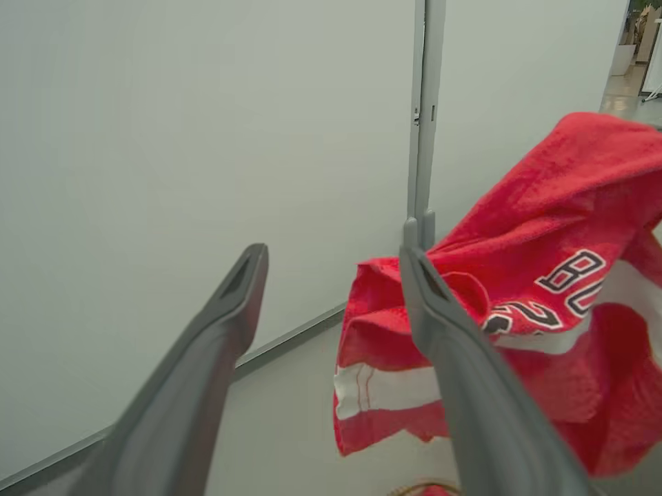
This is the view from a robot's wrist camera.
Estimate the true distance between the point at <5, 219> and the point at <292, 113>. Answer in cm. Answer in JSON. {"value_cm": 42.4}
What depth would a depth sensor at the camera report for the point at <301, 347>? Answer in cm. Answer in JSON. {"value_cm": 81.4}
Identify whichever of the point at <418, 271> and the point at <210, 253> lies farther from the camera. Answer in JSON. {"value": "point at <210, 253>"}
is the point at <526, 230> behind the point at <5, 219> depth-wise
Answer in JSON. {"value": false}
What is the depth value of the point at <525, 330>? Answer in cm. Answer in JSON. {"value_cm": 13.0}
